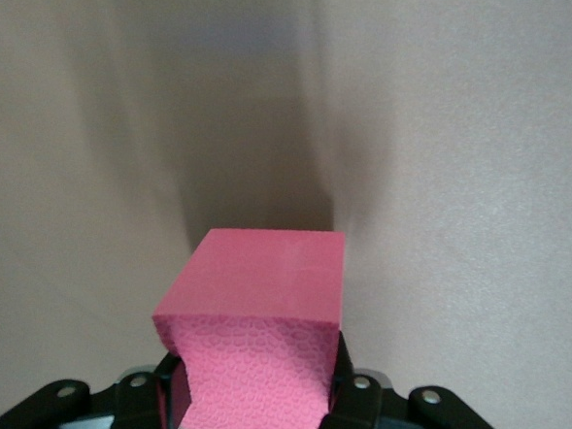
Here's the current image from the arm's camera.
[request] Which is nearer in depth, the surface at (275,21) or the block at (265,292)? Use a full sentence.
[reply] For the surface at (275,21) versus the block at (265,292), closer to the camera is the block at (265,292).
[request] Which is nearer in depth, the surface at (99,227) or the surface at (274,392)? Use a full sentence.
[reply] For the surface at (99,227) versus the surface at (274,392), closer to the camera is the surface at (274,392).
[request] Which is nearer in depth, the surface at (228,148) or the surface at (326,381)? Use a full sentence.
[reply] For the surface at (228,148) versus the surface at (326,381), closer to the camera is the surface at (326,381).
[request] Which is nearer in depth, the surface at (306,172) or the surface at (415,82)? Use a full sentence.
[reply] For the surface at (306,172) versus the surface at (415,82), closer to the camera is the surface at (415,82).
